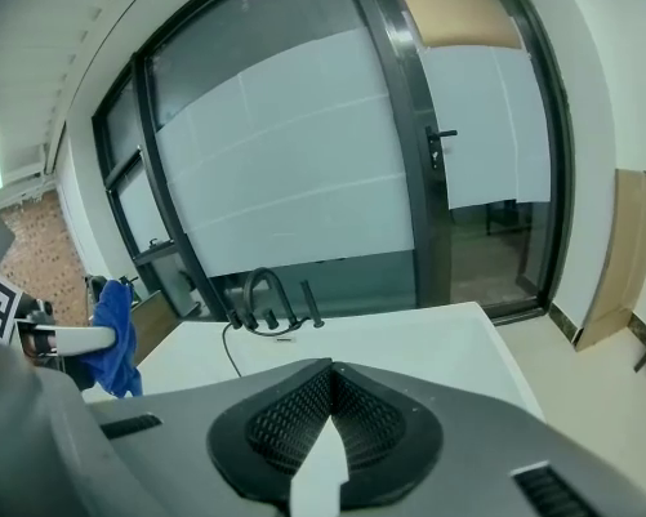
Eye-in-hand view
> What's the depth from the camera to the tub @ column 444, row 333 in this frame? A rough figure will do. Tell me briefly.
The depth of the tub @ column 444, row 333 is 54 cm.
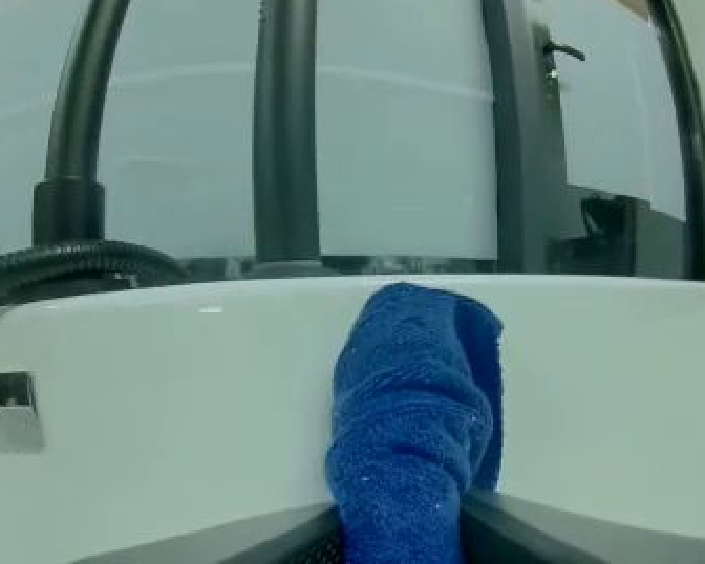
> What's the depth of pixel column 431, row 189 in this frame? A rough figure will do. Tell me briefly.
The depth of pixel column 431, row 189 is 65 cm.
